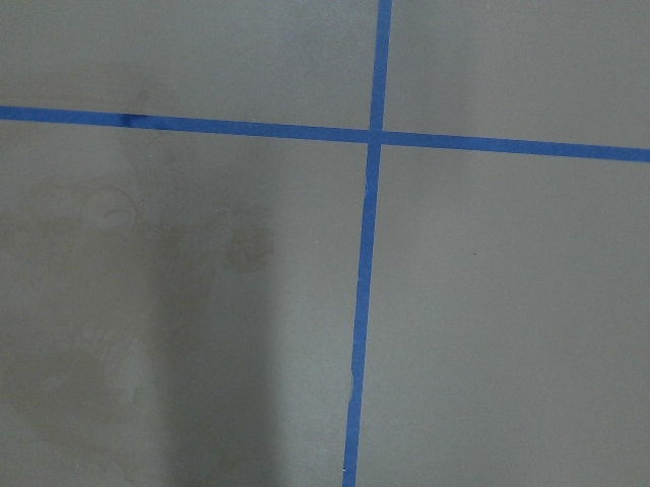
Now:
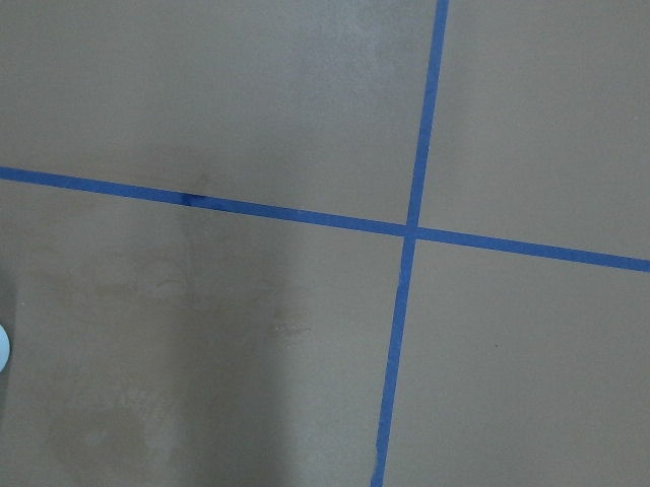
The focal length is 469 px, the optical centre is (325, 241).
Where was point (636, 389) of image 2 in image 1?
[629, 290]
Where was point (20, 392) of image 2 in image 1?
out of view
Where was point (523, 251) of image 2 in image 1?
[498, 149]
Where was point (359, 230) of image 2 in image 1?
[317, 140]
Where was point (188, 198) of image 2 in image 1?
[128, 119]
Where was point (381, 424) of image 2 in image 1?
[356, 347]
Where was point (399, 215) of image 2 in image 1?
[361, 120]
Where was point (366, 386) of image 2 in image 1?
[337, 307]
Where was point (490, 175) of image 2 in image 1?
[456, 68]
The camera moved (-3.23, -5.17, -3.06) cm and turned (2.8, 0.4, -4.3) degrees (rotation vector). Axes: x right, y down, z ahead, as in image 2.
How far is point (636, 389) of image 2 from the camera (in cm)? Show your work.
In image 1: (629, 290)
Lens distortion: small
Corrected for the turn = (629, 290) rotated by (-2.8, -0.4, 4.3) degrees = (621, 336)
Disparity in y = 336 - 389 = -53 px
Pixels from centre = 336 - 241 = 95 px
Depth = (focal length · move down - pixels from centre · move ahead) / disparity = (469 · (-5.17) - 95 · (-3.06)) / (-53) = (-2424.73 - (-290.7)) / (-53) = -2134.03 / (-53) = 40.3 cm
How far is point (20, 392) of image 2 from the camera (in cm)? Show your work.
In image 1: out of view, so can't triangulate
Estimated depth ≈ 38.9 cm
